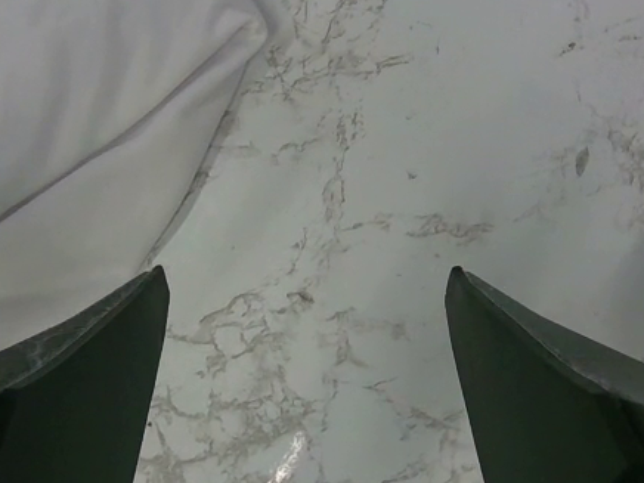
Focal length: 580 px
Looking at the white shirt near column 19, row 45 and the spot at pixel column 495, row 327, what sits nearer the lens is the spot at pixel column 495, row 327.
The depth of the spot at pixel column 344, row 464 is 11.4 inches.
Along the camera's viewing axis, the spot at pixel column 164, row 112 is 11.6 inches out.
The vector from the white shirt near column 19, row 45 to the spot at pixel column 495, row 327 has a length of 11.8 inches.
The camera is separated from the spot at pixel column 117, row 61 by 11.6 inches.
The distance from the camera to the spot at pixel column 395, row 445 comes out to 11.3 inches.
